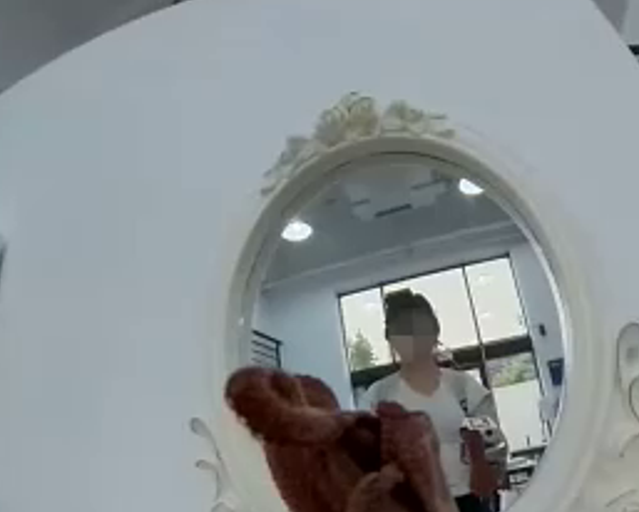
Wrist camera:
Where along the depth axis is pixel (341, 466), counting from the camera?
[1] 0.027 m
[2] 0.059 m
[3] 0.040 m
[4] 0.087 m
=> 4
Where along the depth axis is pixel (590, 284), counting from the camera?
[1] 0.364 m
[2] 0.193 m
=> 1
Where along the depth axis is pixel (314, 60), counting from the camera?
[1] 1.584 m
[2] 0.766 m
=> 2
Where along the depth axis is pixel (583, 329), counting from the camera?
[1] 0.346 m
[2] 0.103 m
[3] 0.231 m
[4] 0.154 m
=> 1
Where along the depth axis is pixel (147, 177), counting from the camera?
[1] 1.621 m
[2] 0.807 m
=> 2
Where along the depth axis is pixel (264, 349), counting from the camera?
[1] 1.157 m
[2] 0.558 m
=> 2
